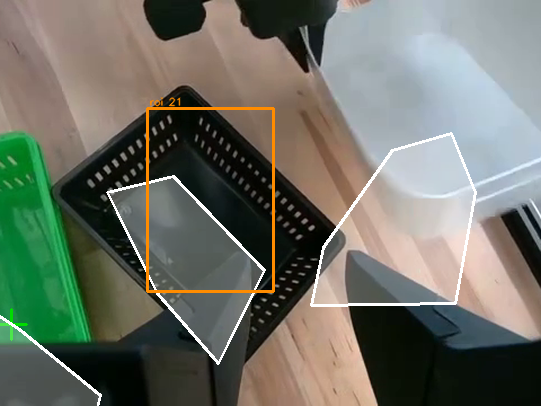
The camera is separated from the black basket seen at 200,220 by 11.4 inches.
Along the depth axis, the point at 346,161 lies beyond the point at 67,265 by 4.6 inches.
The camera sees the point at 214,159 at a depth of 11.6 inches.
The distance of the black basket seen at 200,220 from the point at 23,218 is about 5.0 inches.
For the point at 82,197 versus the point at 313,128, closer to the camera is the point at 82,197.
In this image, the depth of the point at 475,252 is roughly 13.2 inches.
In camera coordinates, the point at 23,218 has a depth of 10.3 inches.
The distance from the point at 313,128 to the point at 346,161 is 1.7 inches.
